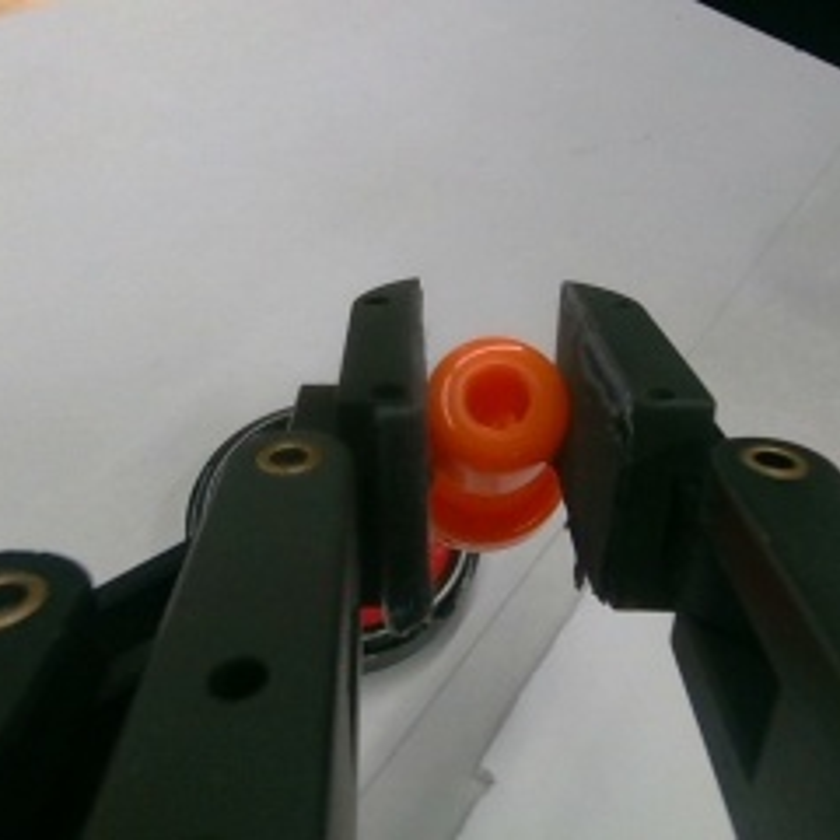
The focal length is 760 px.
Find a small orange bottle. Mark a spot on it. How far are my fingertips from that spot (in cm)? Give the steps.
Where the fingertips would meet: pixel (471, 387), depth ≈ 10.8 cm
Small orange bottle: pixel (495, 390), depth ≈ 10.3 cm
Ahead = object depth − fingertip depth = 10.3 − 10.8 = -0.5 cm
Right of the fingertips ≈ 0.3 cm
Down from the fingertips ≈ 0.1 cm
Total distance = √(ahead² + right² + down²) = √((-0.5)² + 0.3² + 0.1²) = 0.6 cm
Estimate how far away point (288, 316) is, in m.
0.231
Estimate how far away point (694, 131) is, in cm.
34.6
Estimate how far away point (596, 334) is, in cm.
9.2
